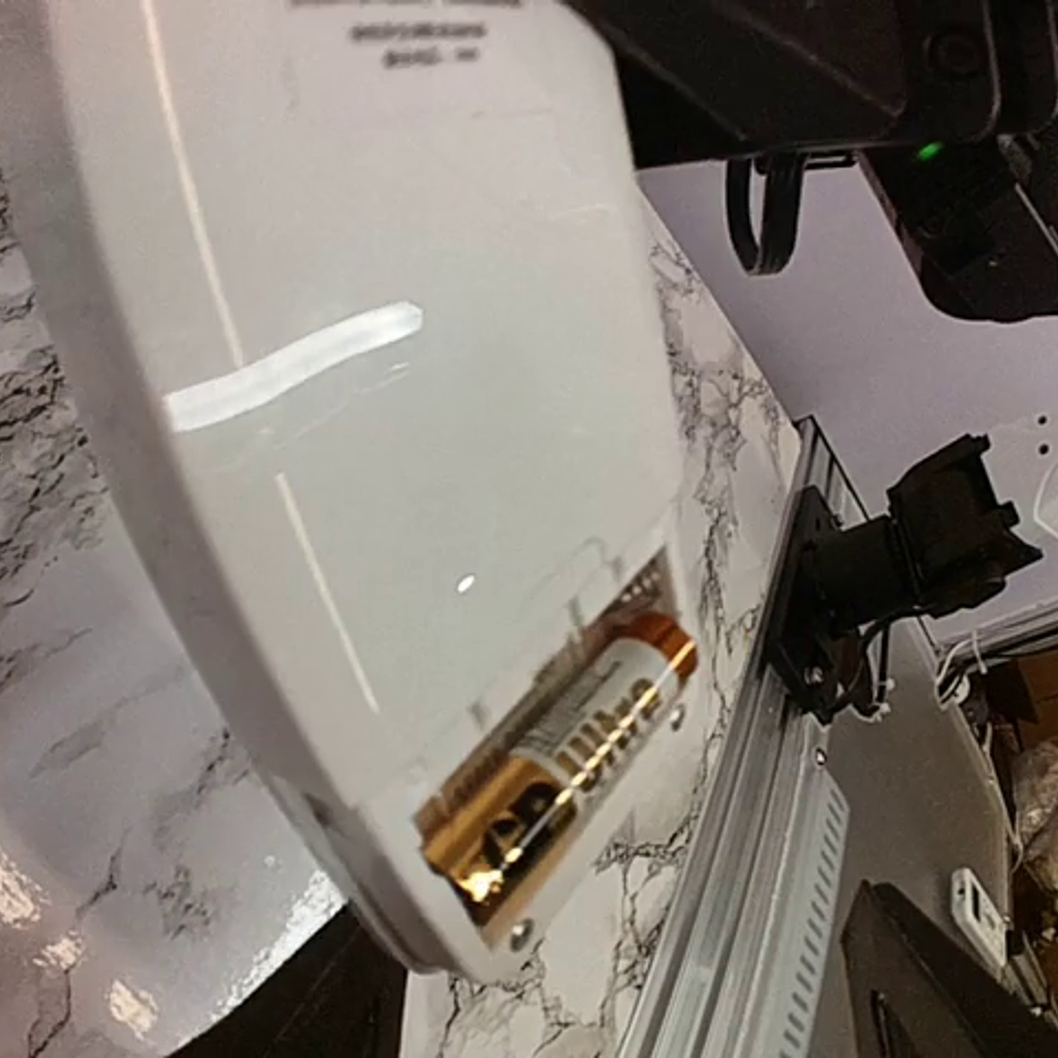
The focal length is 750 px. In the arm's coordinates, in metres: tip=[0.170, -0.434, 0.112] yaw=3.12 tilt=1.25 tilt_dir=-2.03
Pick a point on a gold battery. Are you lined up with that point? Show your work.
Gold battery: at (560, 759)
Where the gripper would land if lowered vertically: (282, 936)
Offset right in the picture ≈ -0.032 m (measured parallel to the ground, though from here the point appears right of the landing spot)
Offset up in the picture ≈ 0.013 m
Picture right, in the arm's axes = (cos(yaw), sin(yaw)) = (cos(3.12), sin(3.12)) = (-1.000, 0.022)
Picture up, in the arm's axes = (-sin(yaw), cos(yaw)) = (-0.022, -1.000)
Move = offset right × picture right + offset up × picture up = -0.032 × (-1.000, 0.022) + 0.013 × (-0.022, -1.000) = (0.032, -0.014) m
Goal = tip + move = (0.170, -0.434) + (0.032, -0.014) = (0.202, -0.448) m
Length of the move = √(0.032² + (-0.014)²) = 0.035 m
Lined up (within 0.02 m)? 0.035 ≥ 0.02, so no
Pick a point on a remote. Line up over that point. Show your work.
Remote: at (340, 417)
Where the gripper would land if lowered vertically: (282, 936)
Offset right in the picture ≈ -0.070 m (measured parallel to the ground, though from here the point appears right of the landing spot)
Offset up in the picture ≈ 0.020 m
Picture right, in the arm's axes = (cos(yaw), sin(yaw)) = (cos(3.12), sin(3.12)) = (-1.000, 0.022)
Picture up, in the arm's axes = (-sin(yaw), cos(yaw)) = (-0.022, -1.000)
Move = offset right × picture right + offset up × picture up = -0.070 × (-1.000, 0.022) + 0.020 × (-0.022, -1.000) = (0.070, -0.022) m
Goal = tip + move = (0.170, -0.434) + (0.070, -0.022) = (0.240, -0.456) m
Length of the move = √(0.070² + (-0.022)²) = 0.073 m
Lined up before the move (within 0.02 m)? 0.073 ≥ 0.02, so no
